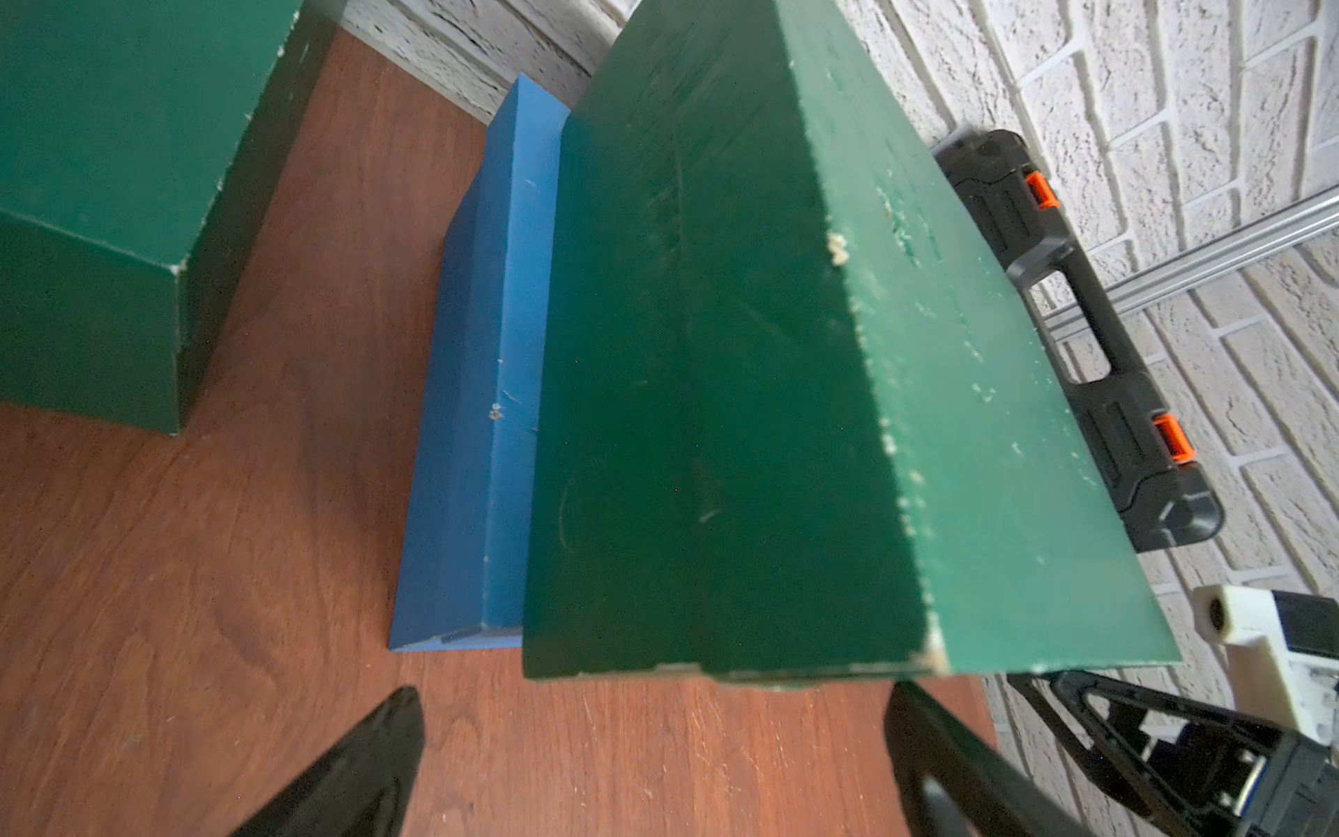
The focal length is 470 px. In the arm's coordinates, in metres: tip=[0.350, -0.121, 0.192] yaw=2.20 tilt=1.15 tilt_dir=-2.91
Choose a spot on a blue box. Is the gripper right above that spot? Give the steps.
Blue box: pixel (467, 527)
Spot straight below the gripper: (661, 692)
Offset right in the image: about -0.019 m
Offset up in the image: about 0.051 m
Image right, in the arm's axes = (cos(yaw), sin(yaw)) = (cos(2.20), sin(2.20)) = (-0.589, 0.808)
Image up, in the arm's axes = (-sin(yaw), cos(yaw)) = (-0.808, -0.589)
Move = offset right * image right + offset up * image up = -0.019 * (-0.589, 0.808) + 0.051 * (-0.808, -0.589) = (-0.030, -0.045) m
Goal = tip + move = (0.350, -0.121) + (-0.030, -0.045) = (0.320, -0.166) m
Distance to move = sqrt((-0.030)^2 + (-0.045)^2) = 0.054 m
Lined up (within 0.02 m)? 0.054 >= 0.02, so no
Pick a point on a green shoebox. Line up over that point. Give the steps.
Green shoebox: pixel (150, 94)
Spot straight below the gripper: (661, 692)
Offset right in the image: about -0.132 m
Offset up in the image: about 0.135 m
Image right, in the arm's axes = (cos(yaw), sin(yaw)) = (cos(2.20), sin(2.20)) = (-0.589, 0.808)
Image up, in the arm's axes = (-sin(yaw), cos(yaw)) = (-0.808, -0.589)
Move = offset right * image right + offset up * image up = -0.132 * (-0.589, 0.808) + 0.135 * (-0.808, -0.589) = (-0.031, -0.186) m
Goal = tip + move = (0.350, -0.121) + (-0.031, -0.186) = (0.319, -0.307) m
Distance to move = sqrt((-0.031)^2 + (-0.186)^2) = 0.189 m
Lined up already (within 0.02 m)? 0.189 >= 0.02, so no
